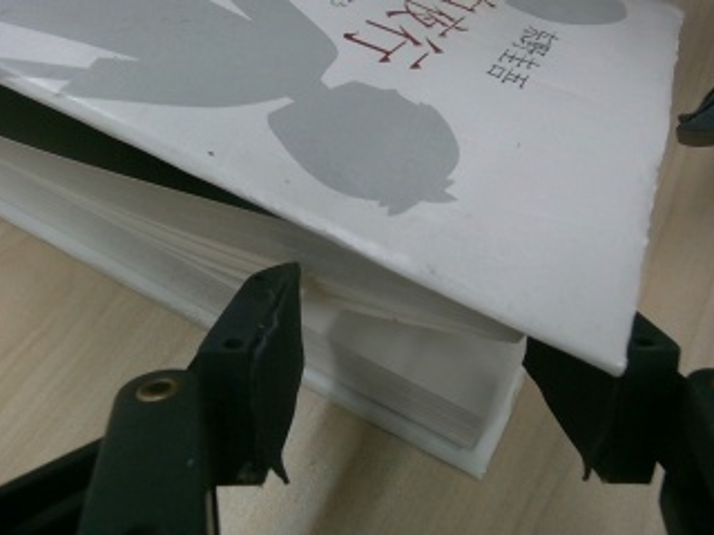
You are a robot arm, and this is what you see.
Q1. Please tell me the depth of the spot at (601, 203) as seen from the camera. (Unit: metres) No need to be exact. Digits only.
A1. 0.07

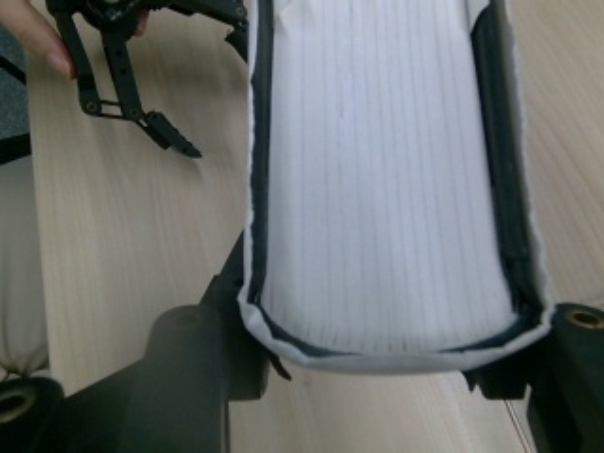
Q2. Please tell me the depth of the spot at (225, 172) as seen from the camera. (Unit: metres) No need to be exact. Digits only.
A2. 0.29

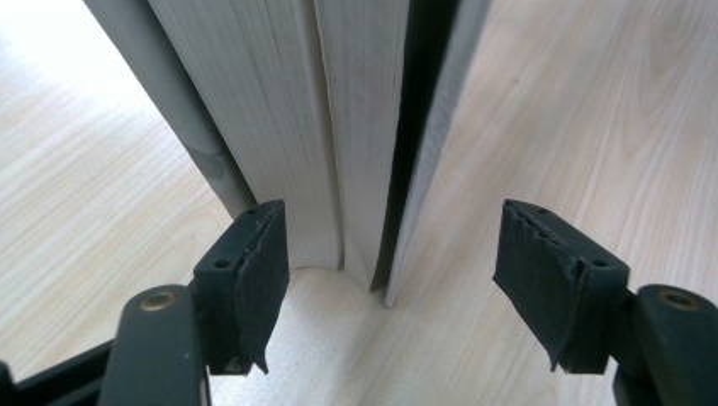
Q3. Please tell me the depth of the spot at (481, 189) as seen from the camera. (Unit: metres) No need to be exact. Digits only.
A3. 0.21

